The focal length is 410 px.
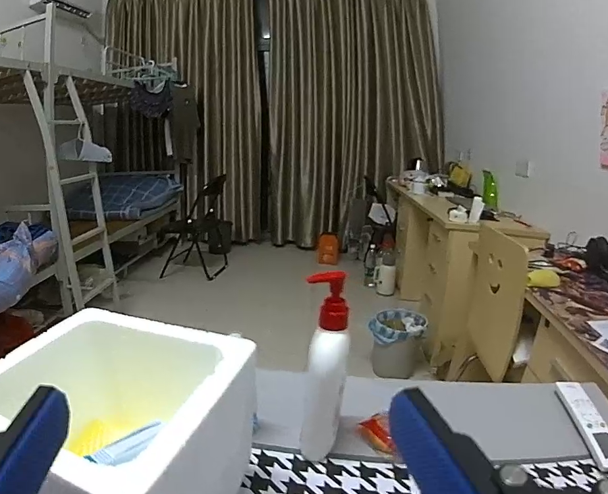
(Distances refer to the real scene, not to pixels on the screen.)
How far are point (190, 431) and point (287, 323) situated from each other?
219.3 cm

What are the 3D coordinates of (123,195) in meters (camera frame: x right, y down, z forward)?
(-1.506, -0.458, 3.156)

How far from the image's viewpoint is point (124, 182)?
3.360 m

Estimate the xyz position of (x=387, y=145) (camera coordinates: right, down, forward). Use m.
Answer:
(0.811, -0.956, 3.697)

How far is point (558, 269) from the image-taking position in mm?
1124

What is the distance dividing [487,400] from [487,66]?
2.631 m

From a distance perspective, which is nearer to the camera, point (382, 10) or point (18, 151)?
point (18, 151)

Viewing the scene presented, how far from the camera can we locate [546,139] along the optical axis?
1736 mm

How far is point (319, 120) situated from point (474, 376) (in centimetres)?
284.0

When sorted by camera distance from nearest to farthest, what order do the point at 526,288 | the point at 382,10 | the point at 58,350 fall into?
1. the point at 58,350
2. the point at 526,288
3. the point at 382,10

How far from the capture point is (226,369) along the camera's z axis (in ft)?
0.883

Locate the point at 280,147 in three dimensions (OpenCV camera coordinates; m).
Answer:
(-0.204, -0.933, 3.733)

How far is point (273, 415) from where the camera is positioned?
0.456 metres

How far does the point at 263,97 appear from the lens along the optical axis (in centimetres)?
376.6

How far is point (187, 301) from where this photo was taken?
8.377ft

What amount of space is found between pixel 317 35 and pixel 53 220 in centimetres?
292.2

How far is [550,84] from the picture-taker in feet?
5.332

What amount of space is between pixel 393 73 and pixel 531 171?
6.672 feet

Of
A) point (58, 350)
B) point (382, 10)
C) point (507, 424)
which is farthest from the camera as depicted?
point (382, 10)

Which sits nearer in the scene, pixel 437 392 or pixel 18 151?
pixel 437 392

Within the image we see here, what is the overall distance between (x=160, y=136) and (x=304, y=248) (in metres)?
1.806

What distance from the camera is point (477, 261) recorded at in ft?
4.343

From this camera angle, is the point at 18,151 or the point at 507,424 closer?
the point at 507,424
